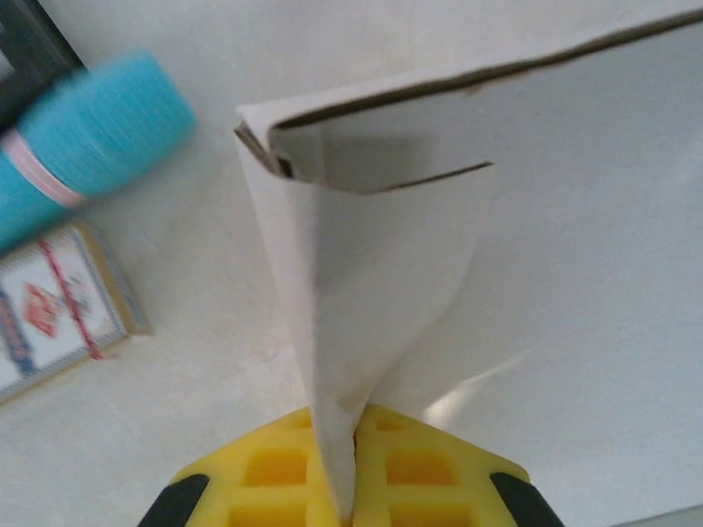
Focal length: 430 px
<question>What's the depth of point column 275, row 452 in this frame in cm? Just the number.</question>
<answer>7.1</answer>
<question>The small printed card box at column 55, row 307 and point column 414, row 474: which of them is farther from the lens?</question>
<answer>small printed card box at column 55, row 307</answer>
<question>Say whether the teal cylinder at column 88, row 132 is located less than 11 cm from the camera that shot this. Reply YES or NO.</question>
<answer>NO</answer>
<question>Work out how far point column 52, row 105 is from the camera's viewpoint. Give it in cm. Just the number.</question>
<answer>17.1</answer>
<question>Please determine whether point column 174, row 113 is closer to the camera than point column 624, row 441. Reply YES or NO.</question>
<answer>NO</answer>
